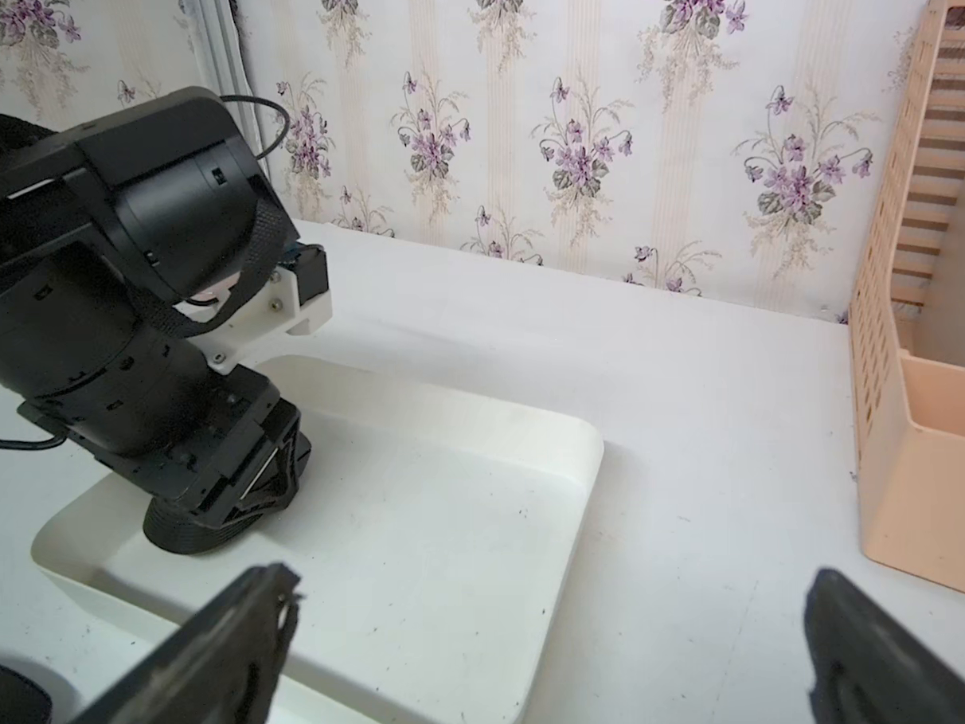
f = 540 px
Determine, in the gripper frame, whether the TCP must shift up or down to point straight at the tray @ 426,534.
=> down
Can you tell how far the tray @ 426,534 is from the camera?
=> ~322 mm
